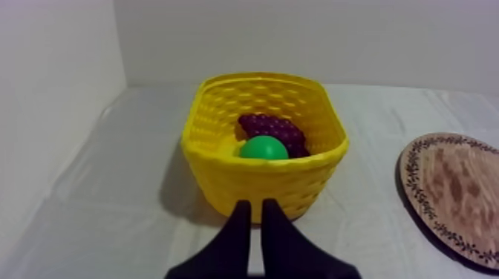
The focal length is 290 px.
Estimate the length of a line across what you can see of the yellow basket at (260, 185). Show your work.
Real size ≈ 18.6 cm
Edges: (185, 123), (336, 167)
Size in the image = √((336 − 185)² + (167 − 123)²) = 157 px
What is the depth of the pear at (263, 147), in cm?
39.1
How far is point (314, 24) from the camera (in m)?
0.603
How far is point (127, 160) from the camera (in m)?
0.464
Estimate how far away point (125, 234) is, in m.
0.335
